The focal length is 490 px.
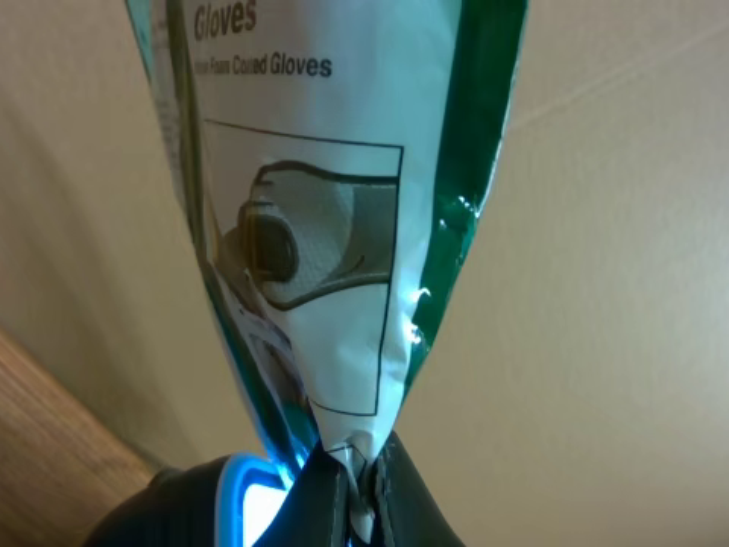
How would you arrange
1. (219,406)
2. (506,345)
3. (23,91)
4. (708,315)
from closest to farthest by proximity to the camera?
(23,91), (219,406), (506,345), (708,315)

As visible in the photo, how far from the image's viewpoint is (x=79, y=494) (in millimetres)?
236

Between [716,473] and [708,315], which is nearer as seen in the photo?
[708,315]

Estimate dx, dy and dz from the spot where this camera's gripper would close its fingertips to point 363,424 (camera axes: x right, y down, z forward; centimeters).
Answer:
(0.1, -1.0, -1.6)

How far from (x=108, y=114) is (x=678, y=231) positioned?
328mm

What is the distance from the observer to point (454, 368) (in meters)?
0.316

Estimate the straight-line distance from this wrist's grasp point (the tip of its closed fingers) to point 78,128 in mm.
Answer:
197

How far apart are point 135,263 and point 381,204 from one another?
0.206 m

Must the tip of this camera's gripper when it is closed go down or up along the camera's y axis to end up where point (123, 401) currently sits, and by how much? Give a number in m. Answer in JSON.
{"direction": "down", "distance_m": 0.037}

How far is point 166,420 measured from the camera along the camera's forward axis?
0.283m

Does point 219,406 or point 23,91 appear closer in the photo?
point 23,91

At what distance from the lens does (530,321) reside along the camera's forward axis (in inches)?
12.36

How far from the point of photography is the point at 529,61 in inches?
9.69

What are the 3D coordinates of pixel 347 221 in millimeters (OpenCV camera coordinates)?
(-3, -8, 73)

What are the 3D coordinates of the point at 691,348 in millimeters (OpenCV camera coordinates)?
(238, 55, 358)

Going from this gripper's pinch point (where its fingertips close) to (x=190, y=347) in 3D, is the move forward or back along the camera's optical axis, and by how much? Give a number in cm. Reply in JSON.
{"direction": "forward", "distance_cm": 17.2}

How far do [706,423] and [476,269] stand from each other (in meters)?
0.270

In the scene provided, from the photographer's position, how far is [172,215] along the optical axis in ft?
0.778

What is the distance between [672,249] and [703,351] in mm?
101

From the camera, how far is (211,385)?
0.280 m

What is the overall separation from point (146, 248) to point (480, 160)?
207mm

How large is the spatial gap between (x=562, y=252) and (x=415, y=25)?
10.16 inches

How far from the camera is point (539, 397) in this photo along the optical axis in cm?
34.4

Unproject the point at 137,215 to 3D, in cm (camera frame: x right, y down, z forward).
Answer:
(-10.8, -2.8, 23.3)

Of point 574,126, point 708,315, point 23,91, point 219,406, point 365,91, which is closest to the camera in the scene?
point 365,91

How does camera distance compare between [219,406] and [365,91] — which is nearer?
[365,91]

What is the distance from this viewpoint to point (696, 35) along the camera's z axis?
259 millimetres
